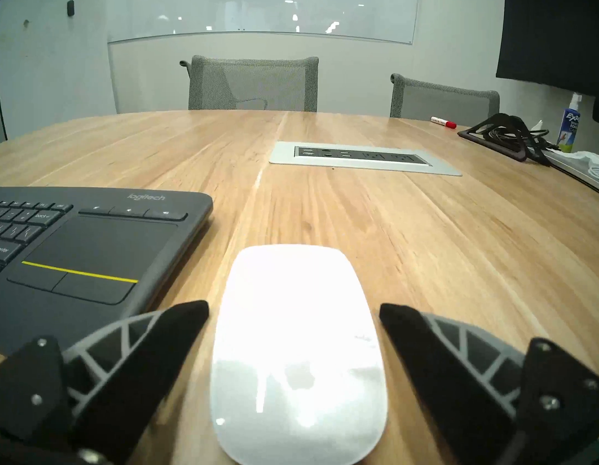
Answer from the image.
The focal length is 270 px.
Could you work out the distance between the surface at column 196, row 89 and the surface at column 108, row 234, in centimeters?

roughly 96.6 cm

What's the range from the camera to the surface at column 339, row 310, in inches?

Its depth is about 4.1 in.

